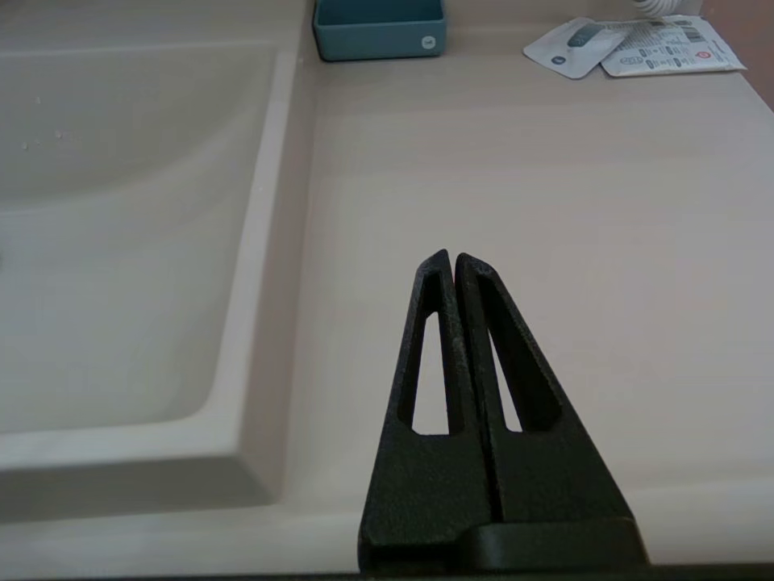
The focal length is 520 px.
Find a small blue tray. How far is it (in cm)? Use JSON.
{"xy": [365, 29], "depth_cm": 44.8}
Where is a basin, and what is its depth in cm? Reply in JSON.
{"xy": [97, 376], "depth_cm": 33.3}
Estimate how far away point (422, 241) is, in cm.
34.1
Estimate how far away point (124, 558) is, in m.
0.23
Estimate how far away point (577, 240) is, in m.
0.34
